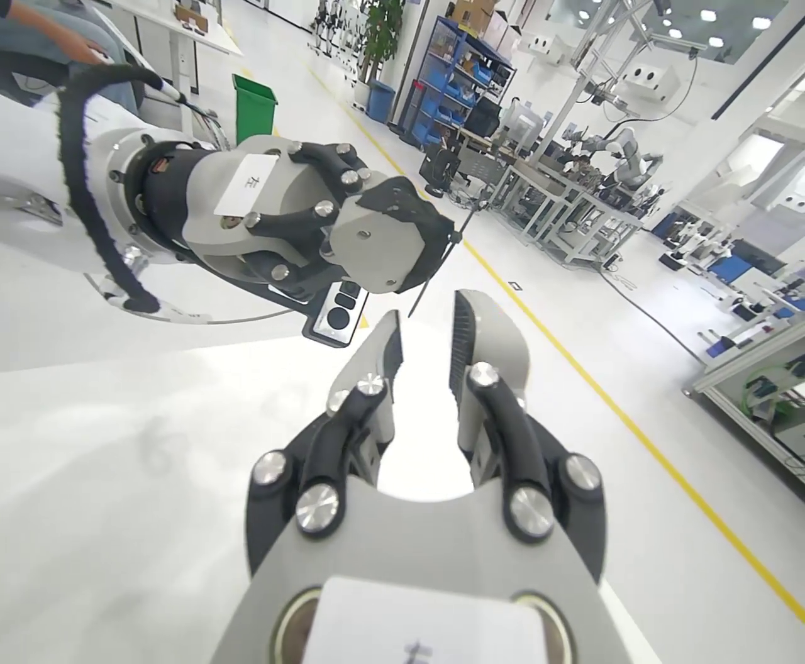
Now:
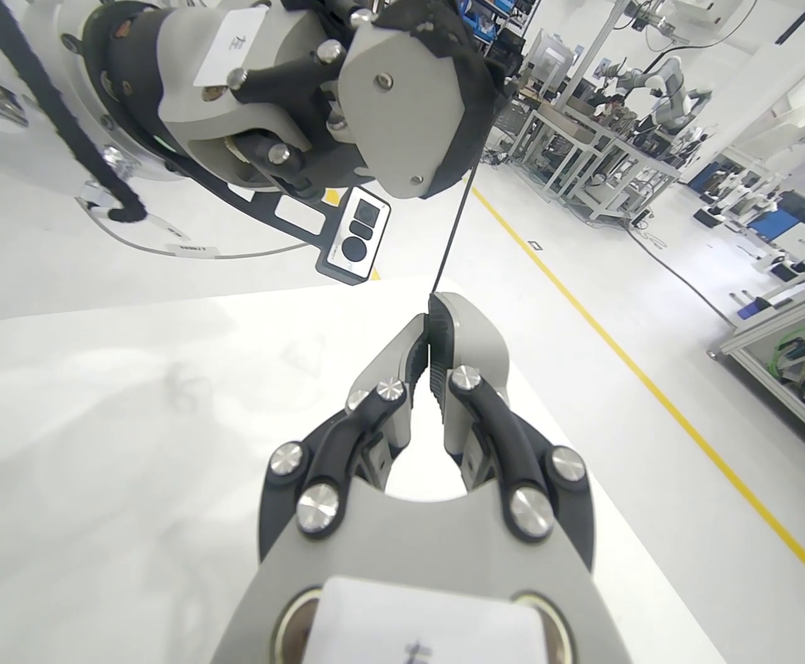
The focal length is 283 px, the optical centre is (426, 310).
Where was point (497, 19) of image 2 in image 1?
[476, 88]
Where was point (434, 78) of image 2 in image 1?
[401, 232]
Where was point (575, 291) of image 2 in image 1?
[554, 330]
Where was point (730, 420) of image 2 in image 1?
[709, 460]
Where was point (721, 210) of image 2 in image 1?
[682, 255]
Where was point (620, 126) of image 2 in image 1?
[587, 181]
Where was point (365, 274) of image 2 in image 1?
[347, 340]
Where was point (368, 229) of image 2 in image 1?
[351, 300]
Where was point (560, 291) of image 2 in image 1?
[540, 330]
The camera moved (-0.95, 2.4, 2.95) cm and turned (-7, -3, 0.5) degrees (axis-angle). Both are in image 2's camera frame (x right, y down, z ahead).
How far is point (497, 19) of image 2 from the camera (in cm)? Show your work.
Same point in image 1: (476, 88)
Lens distortion: small
Without the rotation = (476, 88) rotated by (7, 3, -0.5) degrees = (496, 22)
Parallax in y = 22 - 19 = 3 px, too small to triangulate
Estimated depth ≈ 369.9 cm
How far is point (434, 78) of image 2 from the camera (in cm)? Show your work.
Same point in image 1: (401, 232)
Lens distortion: small
Without the rotation = (401, 232) rotated by (7, 3, -0.5) degrees = (414, 194)
Parallax in y = 194 - 78 = 116 px
Pixels from centre = 194 - 310 = -116 px
Depth = (focal length · move down - pixels from centre · move ahead) / parallax = (283 · 2.4 - (-116) · 2.95) / 116 = (679.2 - (-342.2)) / 116 = 1021.4 / 116 = 8.8 cm
